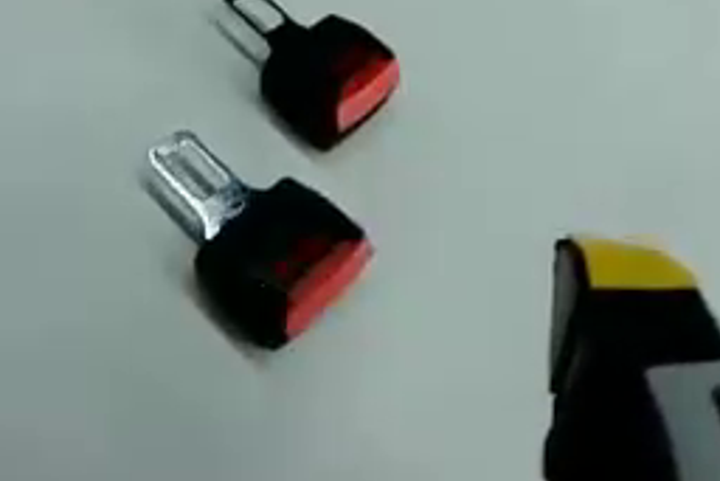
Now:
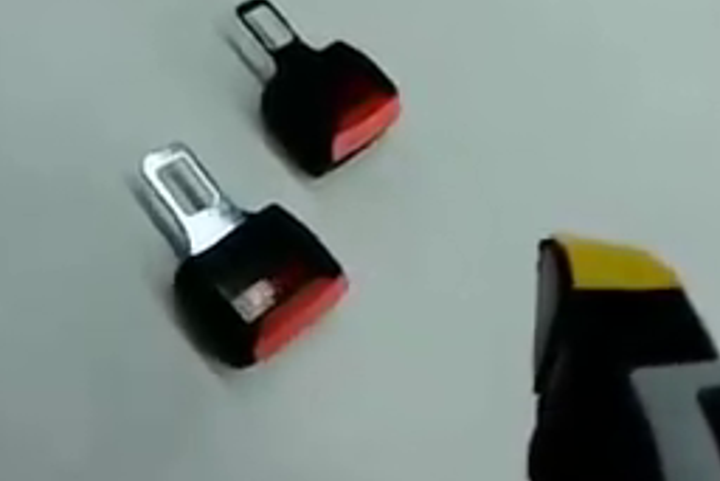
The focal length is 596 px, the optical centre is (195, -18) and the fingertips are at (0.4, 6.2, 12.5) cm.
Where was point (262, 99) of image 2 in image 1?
[261, 81]
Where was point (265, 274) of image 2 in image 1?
[286, 248]
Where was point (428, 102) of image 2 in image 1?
[427, 67]
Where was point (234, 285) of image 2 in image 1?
[256, 263]
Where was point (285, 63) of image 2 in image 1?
[278, 43]
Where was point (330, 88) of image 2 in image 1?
[326, 61]
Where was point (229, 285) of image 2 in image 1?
[250, 264]
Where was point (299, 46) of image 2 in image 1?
[291, 26]
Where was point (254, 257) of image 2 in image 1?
[272, 233]
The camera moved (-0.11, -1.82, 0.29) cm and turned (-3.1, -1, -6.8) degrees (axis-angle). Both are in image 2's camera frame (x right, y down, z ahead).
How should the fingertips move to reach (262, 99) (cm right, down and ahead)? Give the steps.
Match in image 1: (261, 81)
Lens distortion: small
With the camera's turn undone = (261, 81) rotated by (3.1, 1, 6.8) degrees = (261, 56)
Parallax in y = 56 - 99 = -43 px
Pixels from centre = 56 - (-18) = 74 px
Depth = (focal length · move down - pixels from centre · move ahead) / parallax = (596 · (-1.82) - 74 · 0.29) / (-43) = (-1084.72 - 21.46) / (-43) = -1106.18 / (-43) = 25.7 cm
Right of the camera = (x - centre x) · depth / focal length = (262 - 195) · 25.7 / 596 = 2.9 cm
Down from the camera = (y - centre y) · depth / focal length = (99 - (-18)) · 25.7 / 596 = 5.0 cm
From the fingertips = (right, down, depth) - fingertips = (2.9, 5.0, 25.7) - (0.4, 6.2, 12.5) = (2.5, -1.2, 13.2) cm
Between the fingers? no
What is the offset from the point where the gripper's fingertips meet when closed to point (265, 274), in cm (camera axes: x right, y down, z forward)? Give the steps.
Match in image 1: (286, 248)
Lens distortion: too large to triangulate
Estimated depth ≈ 17.9 cm
Right of the camera ≈ 2.3 cm
Down from the camera ≈ 9.6 cm
From the fingertips = (right, down, depth) - fingertips = (2.3, 9.6, 17.9) - (0.4, 6.2, 12.5) = (1.9, 3.4, 5.4) cm
Between the fingers? no
